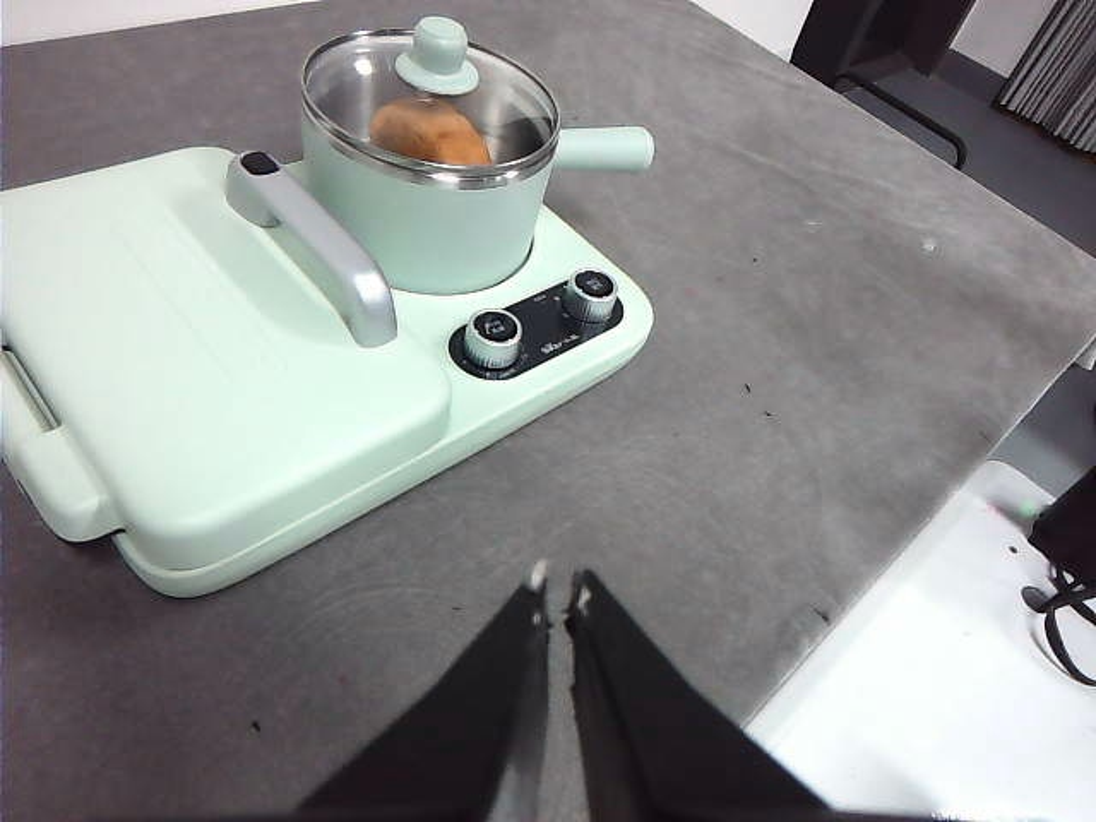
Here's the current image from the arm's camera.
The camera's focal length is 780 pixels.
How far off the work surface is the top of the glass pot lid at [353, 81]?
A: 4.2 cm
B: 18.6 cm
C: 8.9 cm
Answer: B
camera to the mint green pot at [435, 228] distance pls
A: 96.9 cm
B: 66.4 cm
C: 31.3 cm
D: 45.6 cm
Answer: D
